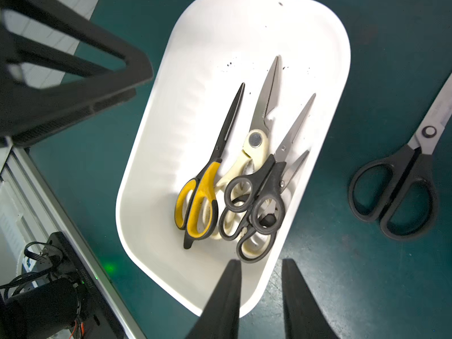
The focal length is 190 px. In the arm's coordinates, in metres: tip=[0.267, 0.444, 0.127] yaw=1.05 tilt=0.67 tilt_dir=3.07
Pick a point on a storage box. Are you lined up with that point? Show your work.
Storage box: pixel (160, 151)
Where the gripper would land, going straight down: (272, 250)
Error right in the image ≈ -0.126 m
Error up in the image ≈ 0.079 m
Image right, in the arm's axes = (cos(yaw), sin(yaw)) = (cos(1.05), sin(1.05)) = (0.498, 0.867)
Image up, in the arm's axes = (-sin(yaw), cos(yaw)) = (-0.867, 0.498)
Move = error right × image right + error up × image up = -0.126 × (0.498, 0.867) + 0.079 × (-0.867, 0.498) = (-0.131, -0.070) m
Target = tip + move = (0.267, 0.444) + (-0.131, -0.070) = (0.136, 0.374) m
Length of the move = √((-0.131)² + (-0.070)²) = 0.149 m
Lined up (within 0.02 m)? 0.149 ≥ 0.02, so no
